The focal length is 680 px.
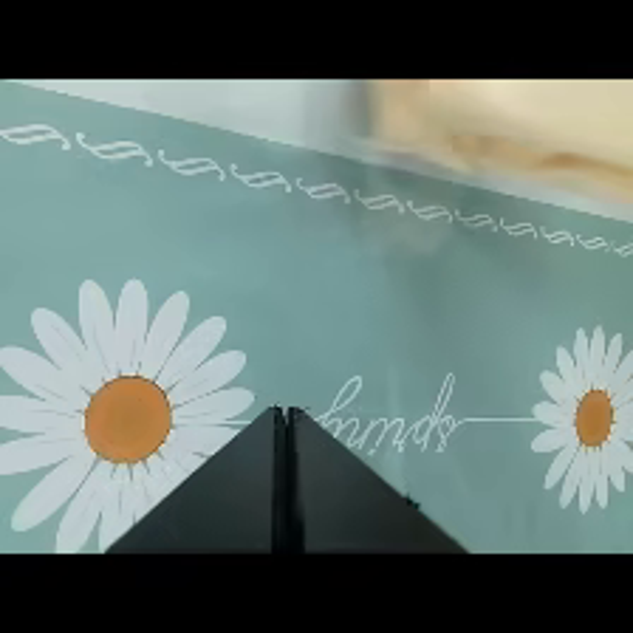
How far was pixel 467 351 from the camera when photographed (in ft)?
1.29

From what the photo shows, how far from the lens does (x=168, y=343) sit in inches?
11.93

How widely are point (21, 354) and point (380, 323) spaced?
0.587 ft

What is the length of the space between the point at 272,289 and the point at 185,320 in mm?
47

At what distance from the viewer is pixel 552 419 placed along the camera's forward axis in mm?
432

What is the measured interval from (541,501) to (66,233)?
0.33 m

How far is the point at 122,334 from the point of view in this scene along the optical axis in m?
0.29

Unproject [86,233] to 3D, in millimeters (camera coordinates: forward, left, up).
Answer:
(283, 87, 39)

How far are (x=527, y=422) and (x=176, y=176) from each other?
0.26 m

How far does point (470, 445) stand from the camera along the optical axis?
397 millimetres

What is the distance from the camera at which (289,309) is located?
1.093ft

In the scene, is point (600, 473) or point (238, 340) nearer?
point (238, 340)

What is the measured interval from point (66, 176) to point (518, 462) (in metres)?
0.31

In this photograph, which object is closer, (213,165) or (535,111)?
(213,165)

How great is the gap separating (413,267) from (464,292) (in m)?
0.04

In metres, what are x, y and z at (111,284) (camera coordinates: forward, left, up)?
(0.289, 0.078, 0.019)

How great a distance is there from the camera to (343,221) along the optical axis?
346mm

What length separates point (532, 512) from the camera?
42.5 centimetres

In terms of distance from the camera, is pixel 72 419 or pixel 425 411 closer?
pixel 72 419

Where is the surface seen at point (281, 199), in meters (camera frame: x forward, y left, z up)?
(0.328, 0.007, 0.062)

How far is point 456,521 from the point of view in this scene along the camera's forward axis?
0.39 m
